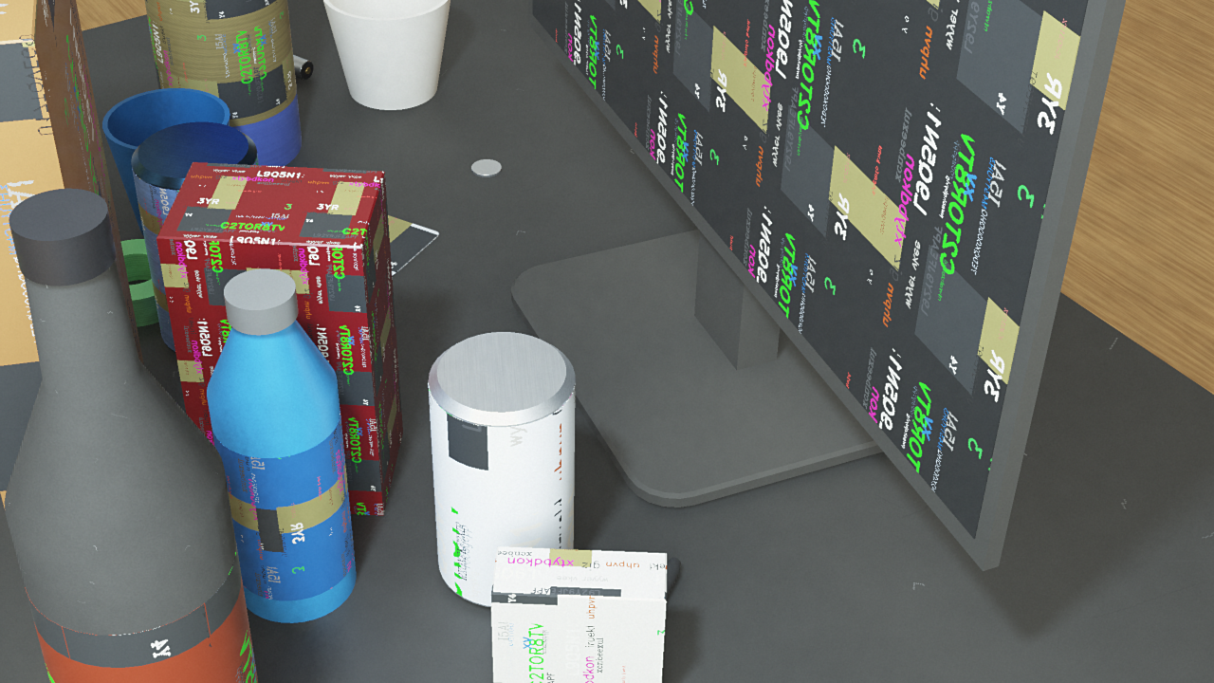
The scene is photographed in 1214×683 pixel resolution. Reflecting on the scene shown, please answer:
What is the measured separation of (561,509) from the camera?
2.587 feet

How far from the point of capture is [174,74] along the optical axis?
3.509 ft

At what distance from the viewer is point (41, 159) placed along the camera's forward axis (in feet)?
2.093

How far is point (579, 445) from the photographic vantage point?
90.8 cm

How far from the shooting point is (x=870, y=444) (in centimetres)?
90.0

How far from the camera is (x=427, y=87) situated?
118.8 cm

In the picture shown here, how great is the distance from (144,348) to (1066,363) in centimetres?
52.6

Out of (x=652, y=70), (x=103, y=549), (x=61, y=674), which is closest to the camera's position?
(x=103, y=549)

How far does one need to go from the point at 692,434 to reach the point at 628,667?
0.181 m

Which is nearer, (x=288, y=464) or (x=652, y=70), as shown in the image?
(x=288, y=464)

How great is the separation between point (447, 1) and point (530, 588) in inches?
21.61

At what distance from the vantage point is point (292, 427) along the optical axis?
733 mm

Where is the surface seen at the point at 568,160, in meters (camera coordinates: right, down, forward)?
(-0.026, -0.121, 1.137)

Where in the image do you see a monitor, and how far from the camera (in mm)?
(840, 228), 771 mm

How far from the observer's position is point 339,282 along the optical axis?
77.3 centimetres

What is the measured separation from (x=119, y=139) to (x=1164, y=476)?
638 millimetres

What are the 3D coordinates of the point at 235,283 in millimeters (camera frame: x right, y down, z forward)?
(-158, -25, 722)

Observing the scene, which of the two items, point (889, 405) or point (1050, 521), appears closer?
point (889, 405)

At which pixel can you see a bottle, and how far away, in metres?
[282,454], 0.739 metres
